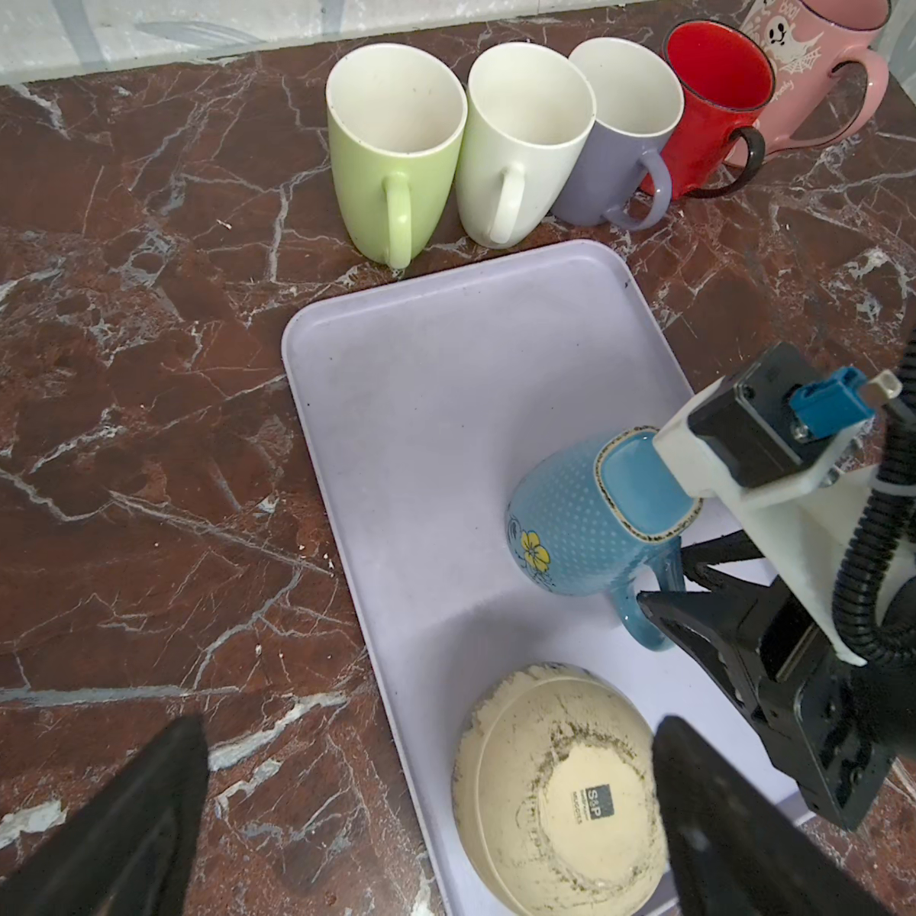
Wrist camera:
The fingertips would come level with the handle at <395, 182> after a forward move of 26.5 cm.
The fingertips would come level with the blue mug after a forward move of 14.4 cm.
The lateral move that lines the hand up with the blue mug is 8.0 cm right.
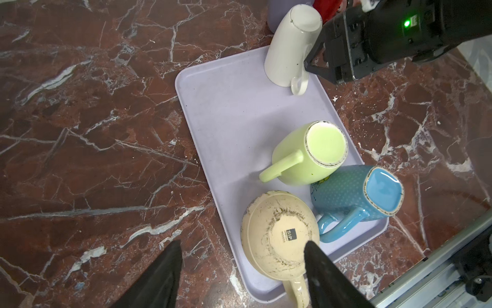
The fingertips would come level with the white mug at <301, 23> after a forward move of 24.8 cm.
The fingertips would come level with the handle at <274, 171> after a forward move of 14.3 cm.
The lateral move that lines the hand up with the white mug at <301, 23> is 8.8 cm right.
